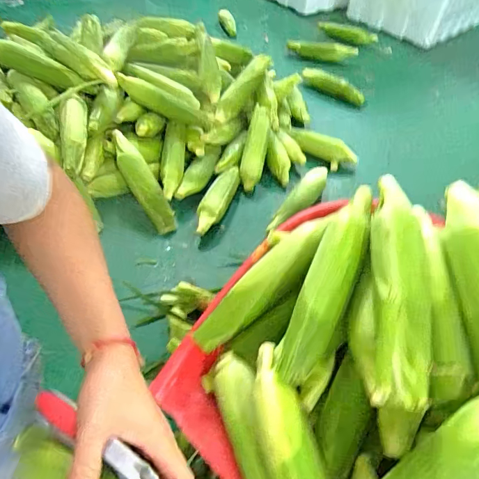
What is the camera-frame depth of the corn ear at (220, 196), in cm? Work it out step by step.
Edges: (237, 166), (197, 234)
Physical span across the line of sight ≈ 17.7 cm
Span in pixels = sqrt((237 - 197)^2 + (234 - 166)^2) = 79 px
Focal length ≈ 400 px
Depth = focal length * physical span / span in pixels = 400 * 17.7 / 79 = 89.6 cm
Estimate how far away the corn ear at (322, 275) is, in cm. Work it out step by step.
Edges: (369, 186), (288, 384)
Physical span across the line of sight ≈ 24.6 cm
Span in pixels = sqrt((369 - 288)^2 + (384 - 186)^2) = 214 px
Depth = focal length * physical span / span in pixels = 400 * 24.6 / 214 = 46.0 cm
